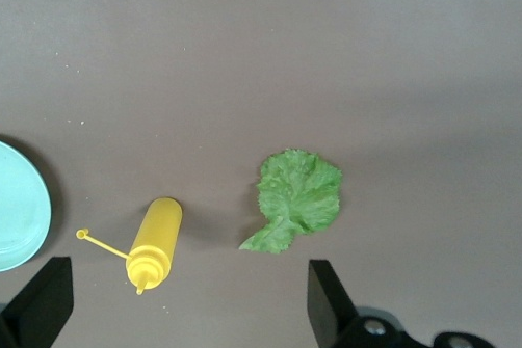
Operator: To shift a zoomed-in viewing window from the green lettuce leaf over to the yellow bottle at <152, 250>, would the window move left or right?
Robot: Left
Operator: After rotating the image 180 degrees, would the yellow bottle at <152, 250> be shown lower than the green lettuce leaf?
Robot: No
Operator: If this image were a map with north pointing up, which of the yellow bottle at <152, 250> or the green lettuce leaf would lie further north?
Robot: The green lettuce leaf
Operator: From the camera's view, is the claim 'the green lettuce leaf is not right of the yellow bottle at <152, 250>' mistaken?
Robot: Yes
